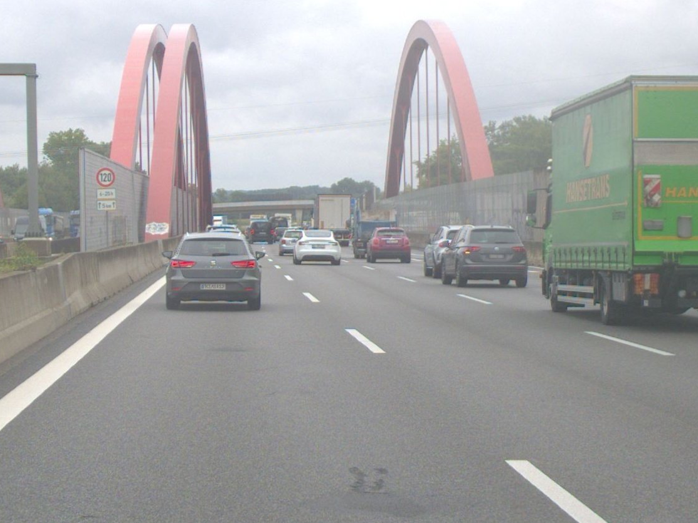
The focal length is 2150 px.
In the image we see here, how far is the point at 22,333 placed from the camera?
24296 mm

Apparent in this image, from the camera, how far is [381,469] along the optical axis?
1354 centimetres

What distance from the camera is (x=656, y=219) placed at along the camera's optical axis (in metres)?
31.2

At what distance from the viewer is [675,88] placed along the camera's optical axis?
3087cm

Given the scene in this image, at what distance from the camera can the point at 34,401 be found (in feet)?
60.7

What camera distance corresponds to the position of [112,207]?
3107 inches

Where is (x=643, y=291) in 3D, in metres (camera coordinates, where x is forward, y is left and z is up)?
(32.55, -4.43, -0.45)

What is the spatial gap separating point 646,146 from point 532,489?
792 inches

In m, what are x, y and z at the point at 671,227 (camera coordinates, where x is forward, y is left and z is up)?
(30.76, -4.58, 0.49)

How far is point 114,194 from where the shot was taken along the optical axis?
7884 cm

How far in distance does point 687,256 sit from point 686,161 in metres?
1.34

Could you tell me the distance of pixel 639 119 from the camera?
3285 centimetres

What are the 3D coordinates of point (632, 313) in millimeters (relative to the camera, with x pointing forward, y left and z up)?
(33844, -4428, -806)

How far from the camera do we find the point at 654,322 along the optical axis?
33.2 m
